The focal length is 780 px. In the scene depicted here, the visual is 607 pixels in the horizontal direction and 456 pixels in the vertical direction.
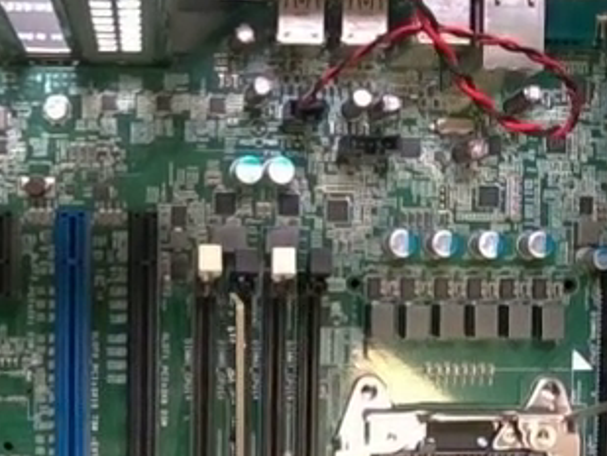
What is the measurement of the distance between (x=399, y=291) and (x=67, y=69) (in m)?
0.119

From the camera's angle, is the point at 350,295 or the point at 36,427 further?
the point at 350,295

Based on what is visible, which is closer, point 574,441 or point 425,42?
point 425,42

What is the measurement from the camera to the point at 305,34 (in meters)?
0.221

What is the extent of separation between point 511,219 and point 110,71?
129 millimetres

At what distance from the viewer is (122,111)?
0.226 metres

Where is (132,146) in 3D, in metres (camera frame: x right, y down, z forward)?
(-0.051, -0.024, 0.226)

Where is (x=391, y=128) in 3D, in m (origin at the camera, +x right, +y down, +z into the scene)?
(0.026, -0.029, 0.241)

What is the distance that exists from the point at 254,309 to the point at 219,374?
2.2cm

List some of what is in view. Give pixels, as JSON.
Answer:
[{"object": "ram", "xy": [242, 433]}]

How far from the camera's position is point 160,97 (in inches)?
8.95

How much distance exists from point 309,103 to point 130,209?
0.060m

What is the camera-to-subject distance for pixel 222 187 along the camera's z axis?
0.231 metres

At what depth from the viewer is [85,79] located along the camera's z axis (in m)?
0.224

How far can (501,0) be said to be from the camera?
0.711ft

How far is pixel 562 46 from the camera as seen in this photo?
0.822 feet

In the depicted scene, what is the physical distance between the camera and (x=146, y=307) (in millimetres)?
216
